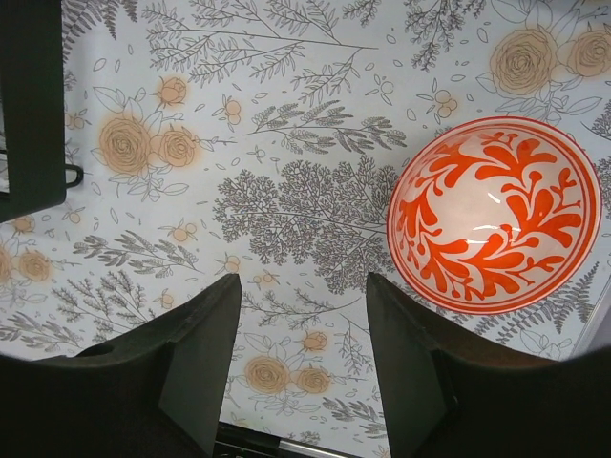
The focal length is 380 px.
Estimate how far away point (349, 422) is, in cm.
33.2
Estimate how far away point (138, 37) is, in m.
0.26
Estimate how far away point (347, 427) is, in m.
0.33
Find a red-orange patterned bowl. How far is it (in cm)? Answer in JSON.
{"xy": [495, 210], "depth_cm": 24.6}
